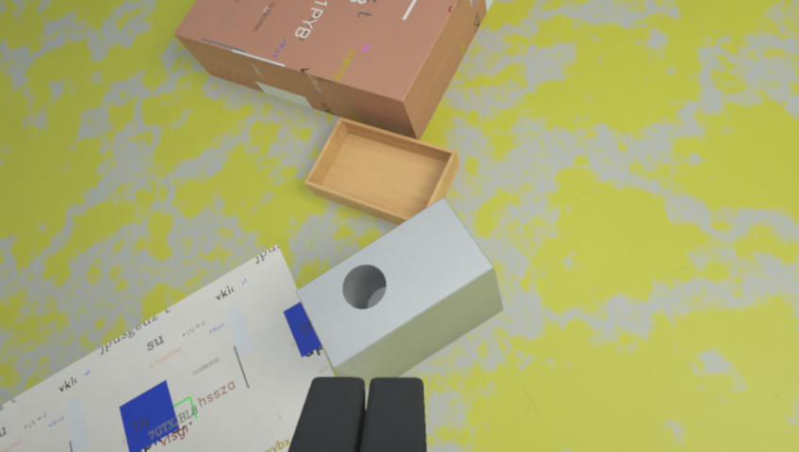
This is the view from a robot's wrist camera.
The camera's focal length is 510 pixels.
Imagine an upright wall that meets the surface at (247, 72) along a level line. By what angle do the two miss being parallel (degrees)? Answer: 0 deg
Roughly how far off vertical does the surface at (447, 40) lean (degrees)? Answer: 0 deg
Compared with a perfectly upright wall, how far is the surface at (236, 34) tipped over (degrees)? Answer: 90 deg
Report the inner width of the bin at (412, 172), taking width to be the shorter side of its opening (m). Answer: 0.040 metres
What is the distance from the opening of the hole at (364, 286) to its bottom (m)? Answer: 0.033 metres
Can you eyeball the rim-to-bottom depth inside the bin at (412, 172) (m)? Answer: 0.013 metres
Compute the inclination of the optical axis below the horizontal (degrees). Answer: 65 deg
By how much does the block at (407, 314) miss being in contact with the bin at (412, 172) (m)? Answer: 0.019 metres
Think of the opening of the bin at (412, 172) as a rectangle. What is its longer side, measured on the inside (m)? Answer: 0.068 metres
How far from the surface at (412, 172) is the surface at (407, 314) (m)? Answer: 0.116 metres
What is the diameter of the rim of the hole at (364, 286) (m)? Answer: 0.017 metres
